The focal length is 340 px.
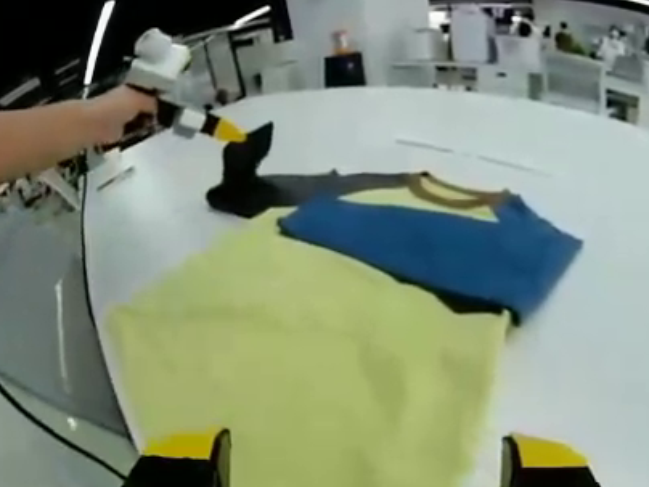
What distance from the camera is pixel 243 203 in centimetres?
49.3

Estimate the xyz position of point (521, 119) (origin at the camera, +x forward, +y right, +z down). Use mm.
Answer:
(665, 449, -303)

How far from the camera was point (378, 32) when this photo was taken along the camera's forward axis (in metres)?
2.578

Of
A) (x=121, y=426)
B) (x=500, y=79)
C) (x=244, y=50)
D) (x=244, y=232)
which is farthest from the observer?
(x=244, y=50)

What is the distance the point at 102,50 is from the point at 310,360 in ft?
20.840

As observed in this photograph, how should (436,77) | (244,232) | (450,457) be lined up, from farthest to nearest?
1. (436,77)
2. (244,232)
3. (450,457)

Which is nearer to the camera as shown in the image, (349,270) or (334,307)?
(334,307)

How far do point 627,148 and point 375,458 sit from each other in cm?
74.5

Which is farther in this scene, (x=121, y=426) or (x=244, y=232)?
(x=244, y=232)

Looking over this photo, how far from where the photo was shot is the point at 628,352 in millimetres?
160

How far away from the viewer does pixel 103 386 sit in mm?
279

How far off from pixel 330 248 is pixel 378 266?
0.062m

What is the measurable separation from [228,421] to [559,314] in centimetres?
25.3

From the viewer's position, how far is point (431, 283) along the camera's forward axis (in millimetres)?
262

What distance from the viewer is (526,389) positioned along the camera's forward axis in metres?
0.169

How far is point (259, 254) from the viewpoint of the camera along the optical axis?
36.4 cm

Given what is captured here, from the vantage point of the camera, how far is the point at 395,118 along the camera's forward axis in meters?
0.779

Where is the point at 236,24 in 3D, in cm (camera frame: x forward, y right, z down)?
(477.0, -153.9, -371.2)

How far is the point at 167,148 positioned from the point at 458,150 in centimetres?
104.3

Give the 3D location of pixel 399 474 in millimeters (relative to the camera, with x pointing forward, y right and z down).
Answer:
(146, 37, 121)

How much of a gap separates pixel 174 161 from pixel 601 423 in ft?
3.457

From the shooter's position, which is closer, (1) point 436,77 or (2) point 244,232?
(2) point 244,232

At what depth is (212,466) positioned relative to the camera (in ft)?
0.229
